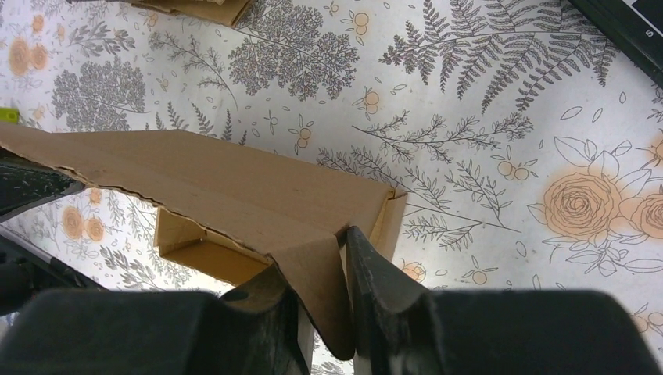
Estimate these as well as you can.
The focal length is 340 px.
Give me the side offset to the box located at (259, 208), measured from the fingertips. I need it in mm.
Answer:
Left 30 mm.
